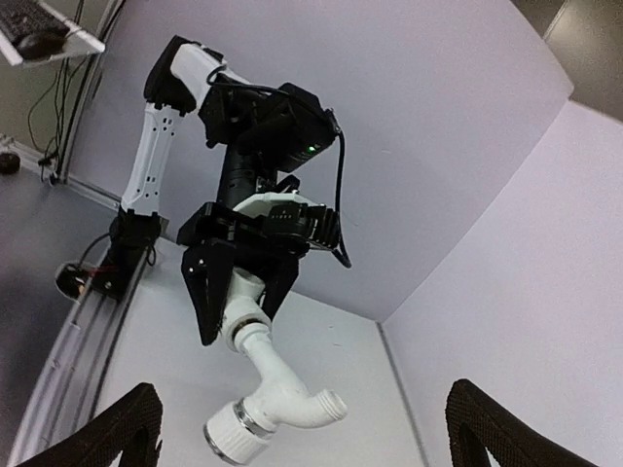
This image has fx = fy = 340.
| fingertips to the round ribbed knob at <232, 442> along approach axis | 0.044 meters. |
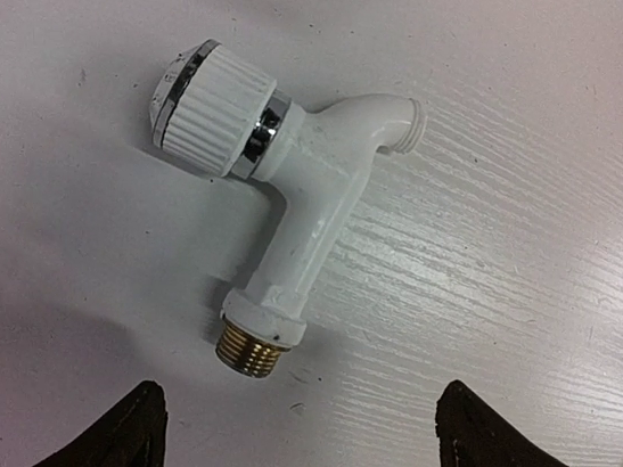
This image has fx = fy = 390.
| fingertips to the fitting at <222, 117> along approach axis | 0.042 meters. |
